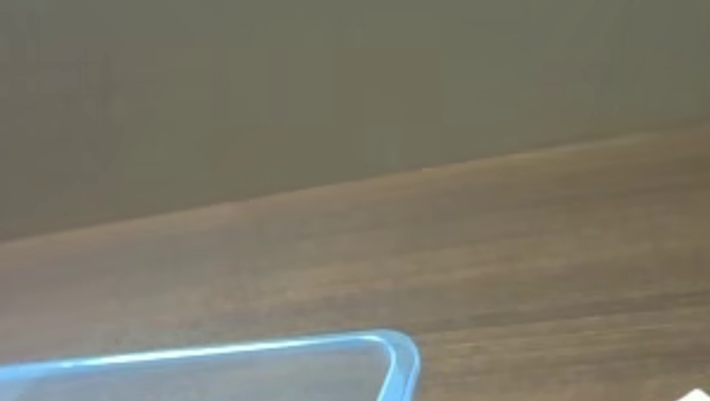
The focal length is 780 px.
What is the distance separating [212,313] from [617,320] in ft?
0.911

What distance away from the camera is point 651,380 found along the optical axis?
1.154 feet

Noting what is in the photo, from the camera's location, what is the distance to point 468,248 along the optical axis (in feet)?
1.701

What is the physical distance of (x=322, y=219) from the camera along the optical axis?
2.075ft

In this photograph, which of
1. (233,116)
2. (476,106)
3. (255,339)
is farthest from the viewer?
(233,116)

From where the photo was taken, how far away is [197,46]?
0.656m

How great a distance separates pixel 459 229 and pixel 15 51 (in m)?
0.410

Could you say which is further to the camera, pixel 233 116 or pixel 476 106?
pixel 233 116

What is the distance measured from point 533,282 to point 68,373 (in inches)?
9.81

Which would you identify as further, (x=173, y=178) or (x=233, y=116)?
(x=173, y=178)

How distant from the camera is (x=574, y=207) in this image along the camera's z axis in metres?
0.519

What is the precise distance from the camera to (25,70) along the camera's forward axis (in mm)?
710

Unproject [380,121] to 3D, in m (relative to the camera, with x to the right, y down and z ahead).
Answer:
(0.023, -0.065, 0.646)

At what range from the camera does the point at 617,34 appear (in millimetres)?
557

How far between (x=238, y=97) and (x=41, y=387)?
36.1 cm

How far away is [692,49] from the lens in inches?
21.49

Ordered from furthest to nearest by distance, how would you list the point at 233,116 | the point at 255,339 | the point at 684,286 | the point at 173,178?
the point at 173,178, the point at 233,116, the point at 255,339, the point at 684,286

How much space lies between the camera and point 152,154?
2.365 ft

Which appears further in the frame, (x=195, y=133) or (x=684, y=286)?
(x=195, y=133)

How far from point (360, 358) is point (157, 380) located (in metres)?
0.089

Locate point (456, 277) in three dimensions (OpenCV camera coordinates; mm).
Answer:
(65, 48, 490)

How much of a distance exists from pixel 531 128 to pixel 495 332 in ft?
0.776

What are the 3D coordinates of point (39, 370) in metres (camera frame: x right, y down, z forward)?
(-0.123, 0.068, 0.344)
